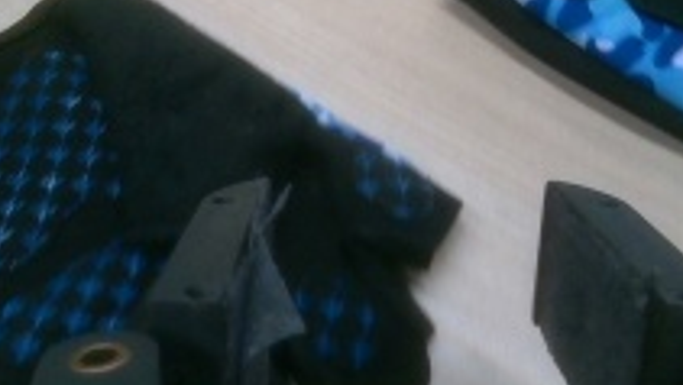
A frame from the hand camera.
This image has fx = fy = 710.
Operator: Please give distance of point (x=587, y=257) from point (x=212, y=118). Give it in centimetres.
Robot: 8.6
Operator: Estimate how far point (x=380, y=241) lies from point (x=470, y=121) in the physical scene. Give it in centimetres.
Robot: 4.2
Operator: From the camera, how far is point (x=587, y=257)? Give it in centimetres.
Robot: 8.6
